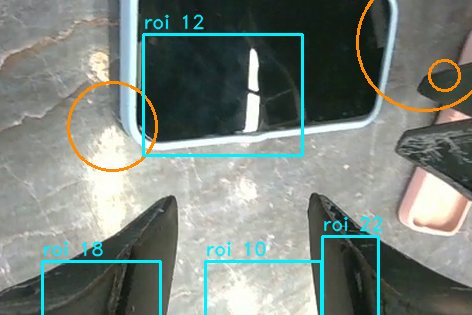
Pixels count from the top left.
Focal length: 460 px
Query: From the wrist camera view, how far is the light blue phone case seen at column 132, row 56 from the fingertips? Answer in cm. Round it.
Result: Something like 7 cm.
